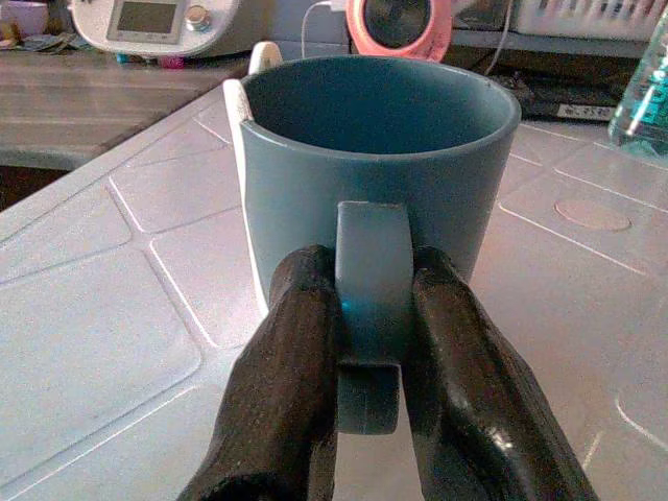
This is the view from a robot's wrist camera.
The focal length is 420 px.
Along the camera's viewing axis, the point at 40,329 is 0.169 meters out.
From the viewpoint of this photo, the point at 302,111 is 0.148 meters away.
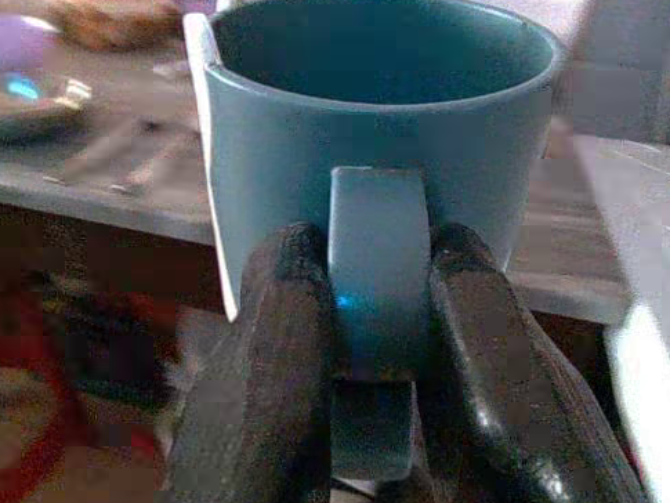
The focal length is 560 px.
Along the camera's viewing axis, the point at 522,181 is 0.109 meters out.
From the viewpoint of this photo, the point at 424,134 is 0.084 meters away.
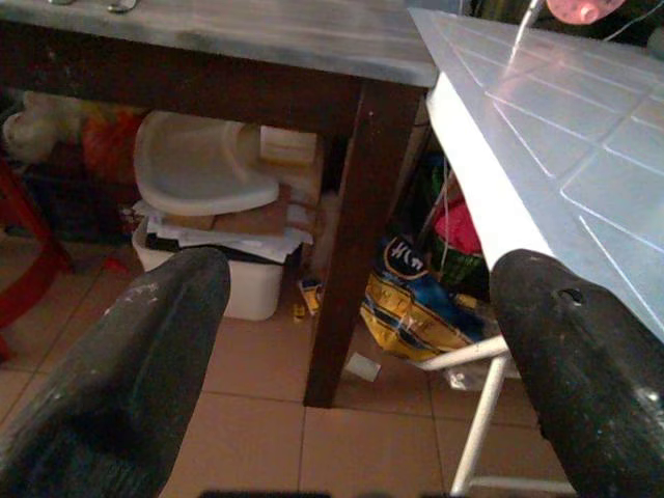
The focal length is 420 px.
Along the camera's viewing axis, the point at 23,281 is 0.845 meters out.
From the viewpoint of this photo, the point at 136,54 is 0.411 meters away.
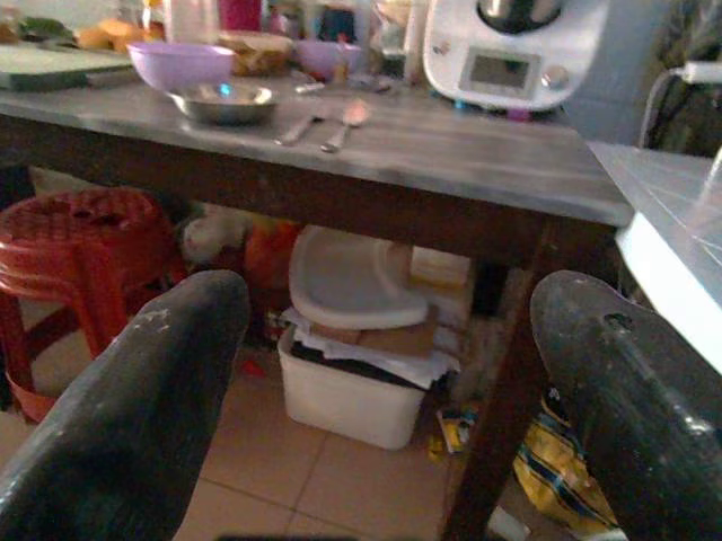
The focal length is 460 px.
Along the camera's viewing axis, the point at 518,202 is 0.437 meters out.
From the viewpoint of this photo, the point at 343,182 is 0.488 meters away.
